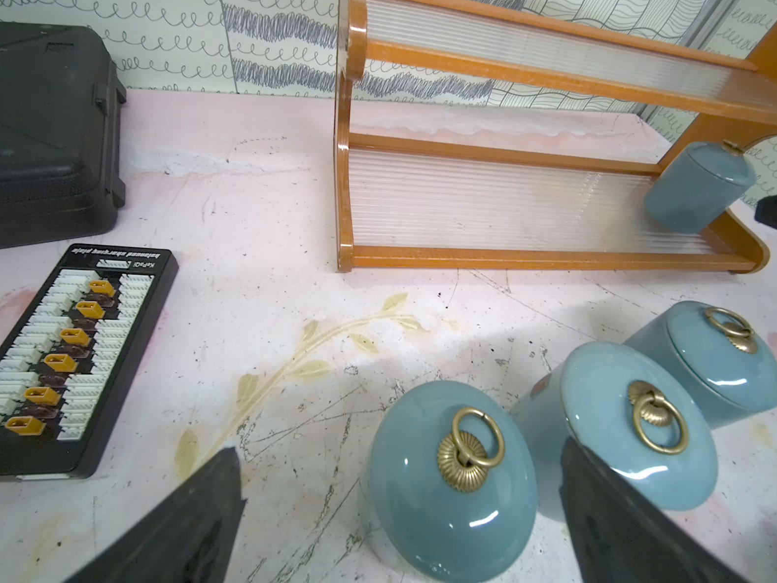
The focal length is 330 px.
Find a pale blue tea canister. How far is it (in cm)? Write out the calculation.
Pixel: (447, 483)
Endpoints: (366, 462), (536, 501)
Size in the image = √((536 − 366)² + (501 − 462)²) = 174 px
Physical size ≈ 7.4 cm
Depth = focal length × physical size / size in the image = 330 × 7.4 / 174 = 14.0 cm
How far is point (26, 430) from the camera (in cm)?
17.2
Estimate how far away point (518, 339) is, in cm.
29.1
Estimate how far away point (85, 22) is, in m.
0.370
